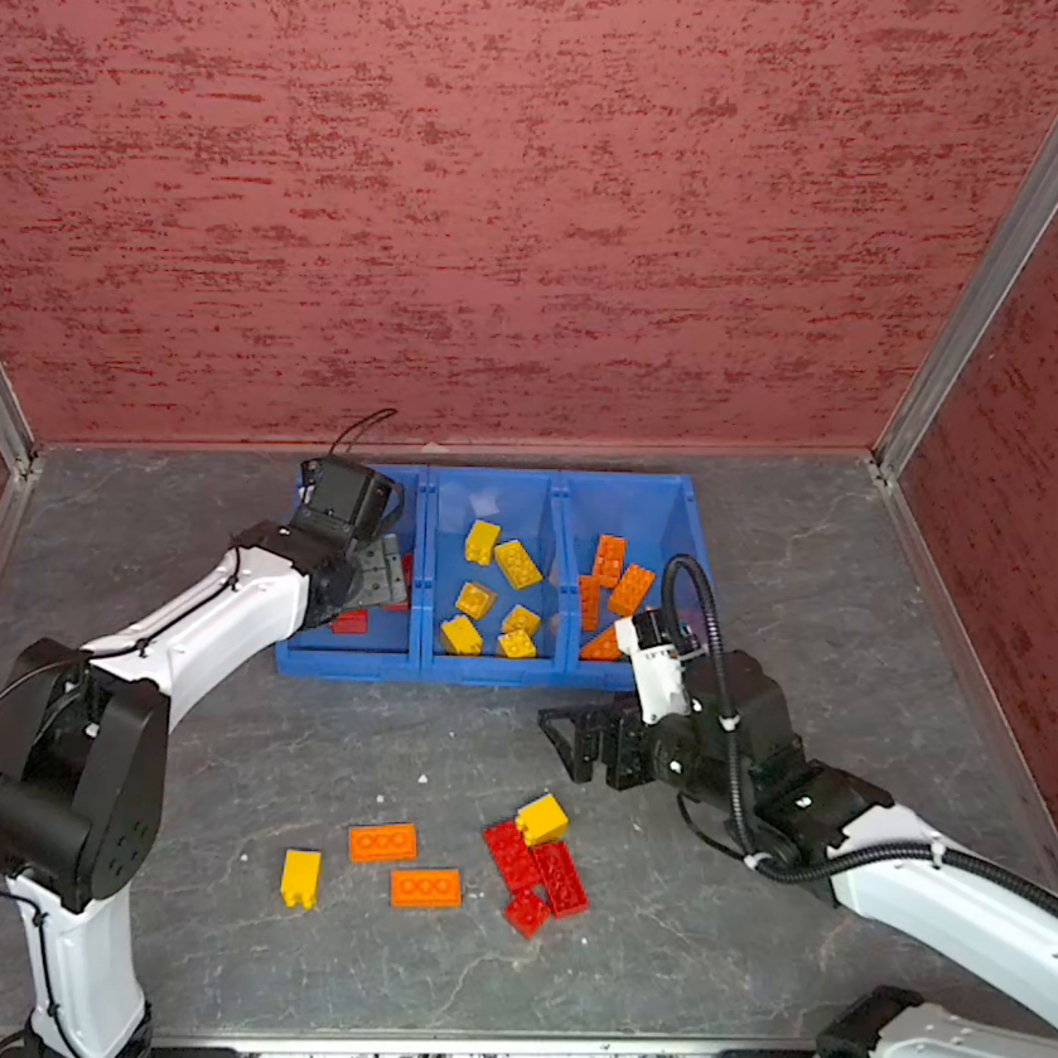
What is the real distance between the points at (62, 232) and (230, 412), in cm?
30.9
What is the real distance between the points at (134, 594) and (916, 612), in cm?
93.2
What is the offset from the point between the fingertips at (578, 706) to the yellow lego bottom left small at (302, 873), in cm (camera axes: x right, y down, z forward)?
-25.9, 15.8, 0.5
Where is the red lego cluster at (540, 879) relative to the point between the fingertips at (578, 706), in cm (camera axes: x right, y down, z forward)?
-3.4, 16.5, 0.9
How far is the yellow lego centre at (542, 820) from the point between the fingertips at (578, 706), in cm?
12.6
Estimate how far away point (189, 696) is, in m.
0.570
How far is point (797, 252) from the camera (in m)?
1.032
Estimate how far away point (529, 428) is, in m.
1.249
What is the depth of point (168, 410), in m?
1.234
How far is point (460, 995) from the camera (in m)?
0.815
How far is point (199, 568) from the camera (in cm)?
111.7
